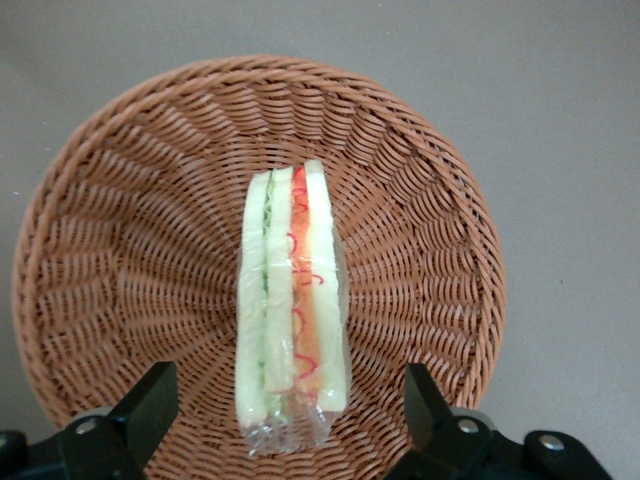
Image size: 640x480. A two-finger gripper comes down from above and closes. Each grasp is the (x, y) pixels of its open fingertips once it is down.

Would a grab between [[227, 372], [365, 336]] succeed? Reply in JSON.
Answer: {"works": true}

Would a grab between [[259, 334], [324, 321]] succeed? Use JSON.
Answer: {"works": false, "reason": "too_narrow"}

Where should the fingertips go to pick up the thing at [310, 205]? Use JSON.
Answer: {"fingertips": [[207, 343], [376, 312]]}

